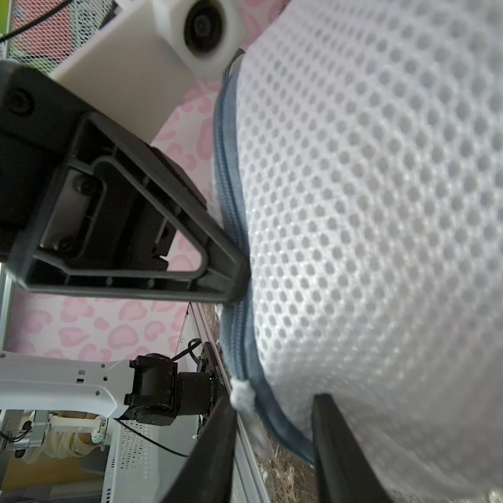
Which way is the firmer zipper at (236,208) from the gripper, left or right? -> Left, no doubt.
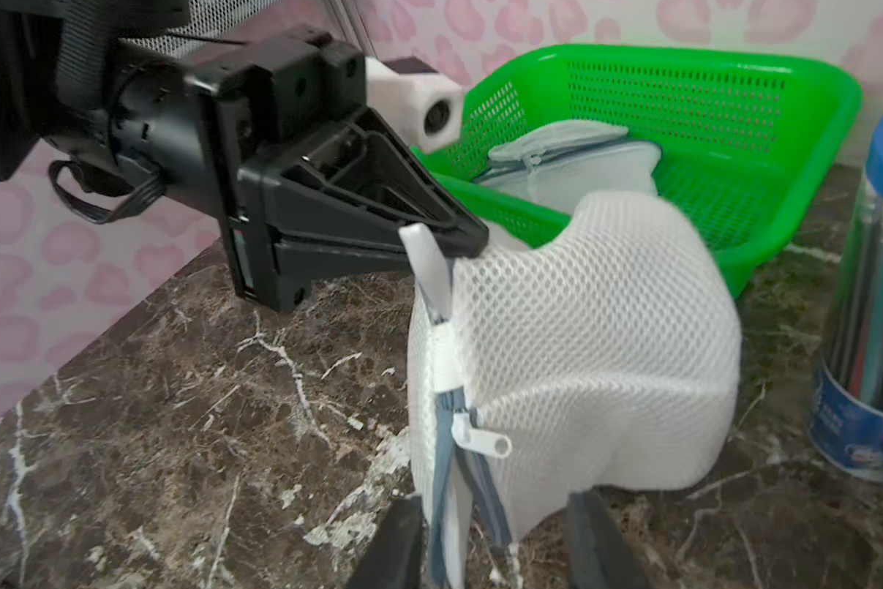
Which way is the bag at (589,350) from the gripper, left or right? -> Right, no doubt.
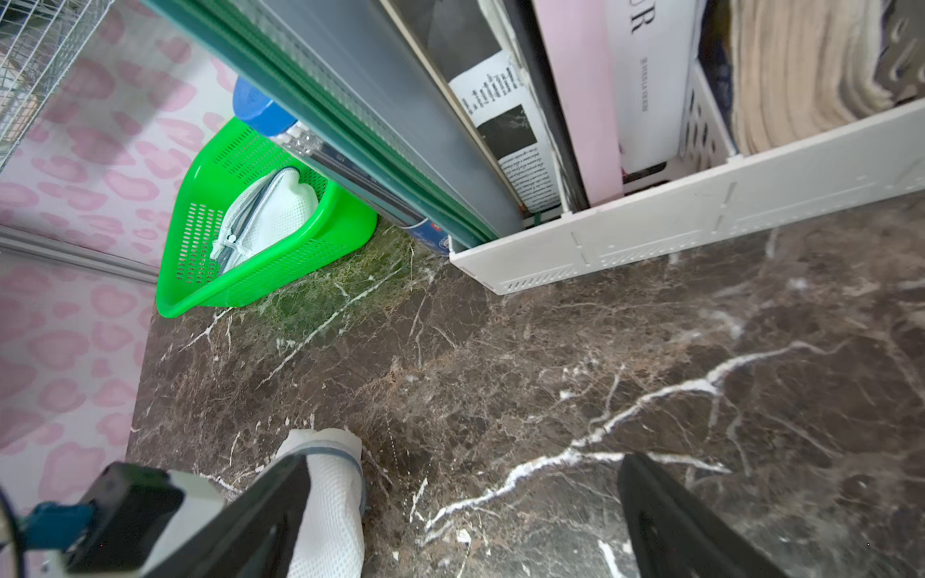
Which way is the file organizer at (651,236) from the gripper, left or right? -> Right, no doubt.
